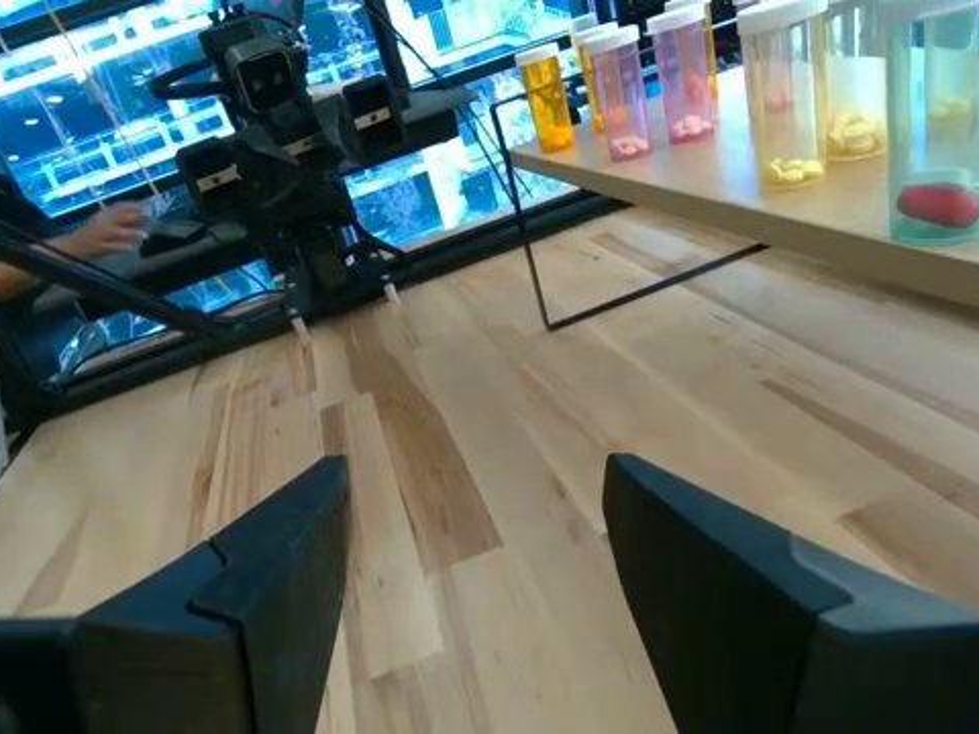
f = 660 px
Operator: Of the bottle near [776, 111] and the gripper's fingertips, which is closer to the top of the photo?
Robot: the bottle near [776, 111]
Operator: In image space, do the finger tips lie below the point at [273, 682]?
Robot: nope
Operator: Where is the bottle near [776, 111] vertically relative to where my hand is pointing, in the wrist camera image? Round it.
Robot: up 6 centimetres
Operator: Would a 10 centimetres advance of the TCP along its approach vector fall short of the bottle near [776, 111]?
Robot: yep
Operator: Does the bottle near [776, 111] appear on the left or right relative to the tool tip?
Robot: right
